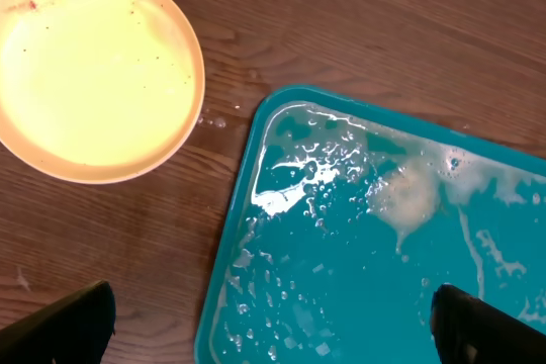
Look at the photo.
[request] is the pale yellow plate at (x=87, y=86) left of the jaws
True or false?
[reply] True.
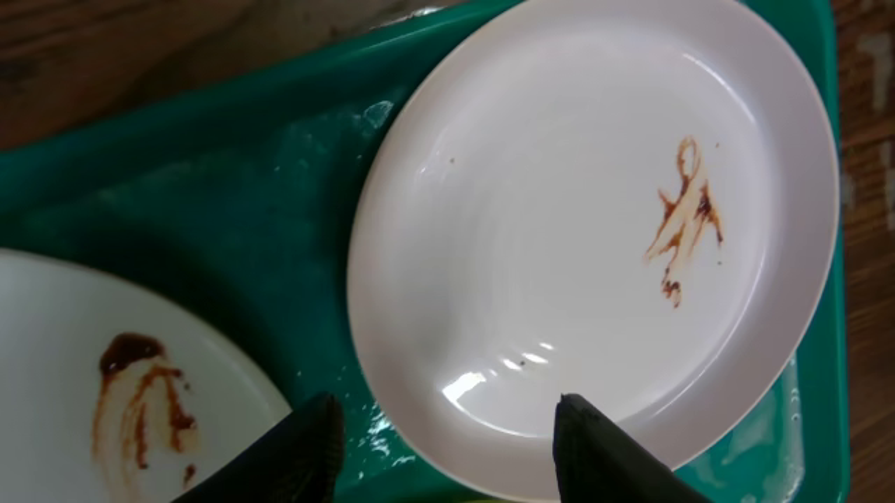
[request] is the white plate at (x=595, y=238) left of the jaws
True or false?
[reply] False.
